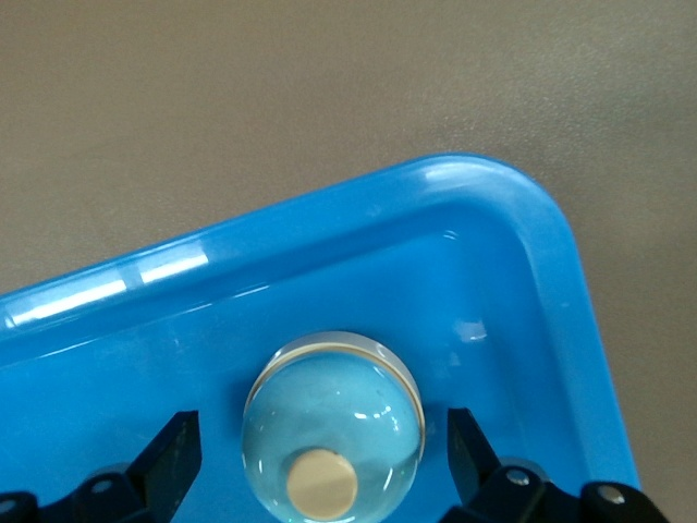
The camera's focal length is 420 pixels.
1. how far is the point at (515,58) from the pale blue bell seen at (332,430) in real life
A rough figure will do.
136 millimetres
2. how far is the point at (343,250) from the point at (176,475) in real life
A rough figure will do.
88 millimetres
3. how far is the point at (435,365) from the point at (133,204) in real life
A rough figure will do.
127 millimetres
4. how far is the point at (80,81) from the point at (172,78) in real life
A rough figure will do.
35 millimetres
5. Which object lies further away from the lens, the point at (80,81) or the pale blue bell seen at (332,430)?
the point at (80,81)
6. Please tell me the depth of the point at (435,365) as seen from the camera. A rough figure will do.
154 millimetres
